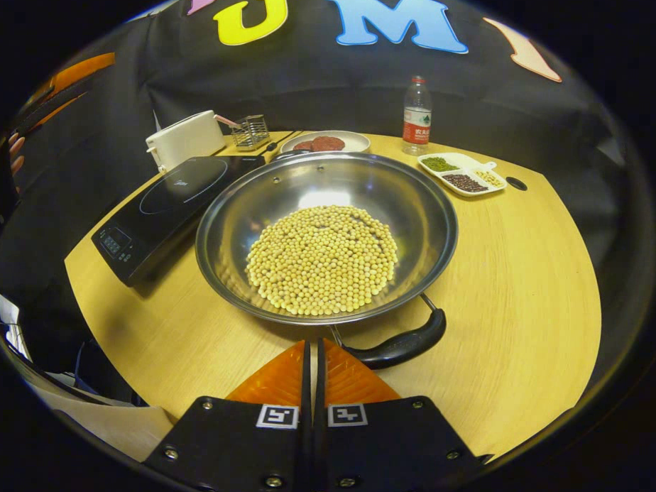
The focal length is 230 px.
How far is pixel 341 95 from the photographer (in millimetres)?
519

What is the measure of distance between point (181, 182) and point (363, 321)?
1.329 feet

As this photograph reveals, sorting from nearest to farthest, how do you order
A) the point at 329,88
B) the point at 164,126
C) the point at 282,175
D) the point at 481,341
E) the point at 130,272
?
the point at 481,341, the point at 130,272, the point at 282,175, the point at 329,88, the point at 164,126

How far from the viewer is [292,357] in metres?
0.116

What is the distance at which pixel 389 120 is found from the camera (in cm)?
53.1

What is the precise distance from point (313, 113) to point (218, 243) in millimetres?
599

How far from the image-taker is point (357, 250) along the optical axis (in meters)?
0.252

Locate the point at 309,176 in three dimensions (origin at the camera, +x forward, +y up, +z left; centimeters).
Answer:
(30.5, 11.1, 2.5)

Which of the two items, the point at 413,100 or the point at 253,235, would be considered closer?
the point at 253,235

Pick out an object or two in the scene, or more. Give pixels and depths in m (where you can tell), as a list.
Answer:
- wooden table (515, 288)
- divided dish (462, 172): 0.370 m
- induction cooktop (168, 205): 0.292 m

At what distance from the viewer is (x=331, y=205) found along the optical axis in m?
0.306

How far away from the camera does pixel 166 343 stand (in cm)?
17.8

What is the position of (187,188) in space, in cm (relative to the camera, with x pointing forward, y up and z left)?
(32.7, 11.5, 24.1)

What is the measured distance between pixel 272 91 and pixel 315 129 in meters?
0.214

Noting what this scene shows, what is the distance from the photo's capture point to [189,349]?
17.7 cm

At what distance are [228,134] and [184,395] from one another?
2.981ft

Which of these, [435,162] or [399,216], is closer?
[399,216]

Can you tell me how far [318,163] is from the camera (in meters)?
0.300
